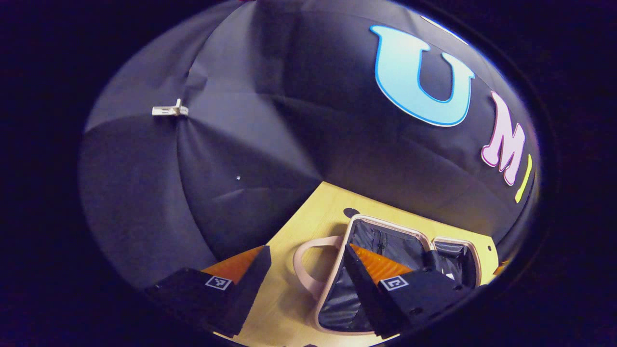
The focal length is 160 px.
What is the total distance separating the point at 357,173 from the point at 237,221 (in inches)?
17.53

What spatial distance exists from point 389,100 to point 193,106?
511 millimetres

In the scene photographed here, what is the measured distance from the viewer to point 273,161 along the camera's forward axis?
1.573ft

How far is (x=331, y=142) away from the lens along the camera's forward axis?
43.8 centimetres

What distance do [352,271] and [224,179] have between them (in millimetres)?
451

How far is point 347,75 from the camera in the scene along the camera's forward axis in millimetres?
297

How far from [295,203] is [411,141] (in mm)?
456

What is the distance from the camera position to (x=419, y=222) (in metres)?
0.449

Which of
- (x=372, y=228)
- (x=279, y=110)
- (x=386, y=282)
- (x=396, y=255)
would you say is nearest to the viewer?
(x=386, y=282)

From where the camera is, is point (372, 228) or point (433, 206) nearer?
point (372, 228)

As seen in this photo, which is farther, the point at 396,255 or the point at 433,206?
the point at 433,206

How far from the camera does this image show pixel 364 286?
0.249 ft

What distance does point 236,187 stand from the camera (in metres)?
0.472

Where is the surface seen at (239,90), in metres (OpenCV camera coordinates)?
(-0.190, -0.268, 0.337)

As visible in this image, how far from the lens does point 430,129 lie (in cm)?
29.1

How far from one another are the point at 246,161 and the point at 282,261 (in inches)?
13.18

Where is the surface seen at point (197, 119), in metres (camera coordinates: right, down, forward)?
(-0.300, -0.173, 0.315)

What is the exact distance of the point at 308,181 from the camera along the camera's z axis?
563 millimetres

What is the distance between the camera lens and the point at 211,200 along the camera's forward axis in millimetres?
423

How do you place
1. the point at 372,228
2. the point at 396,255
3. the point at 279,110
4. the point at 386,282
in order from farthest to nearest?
the point at 279,110 > the point at 372,228 > the point at 396,255 > the point at 386,282

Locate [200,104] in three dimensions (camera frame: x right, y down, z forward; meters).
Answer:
(-0.292, -0.220, 0.302)

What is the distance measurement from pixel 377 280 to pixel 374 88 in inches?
15.83

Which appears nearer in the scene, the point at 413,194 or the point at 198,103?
the point at 198,103
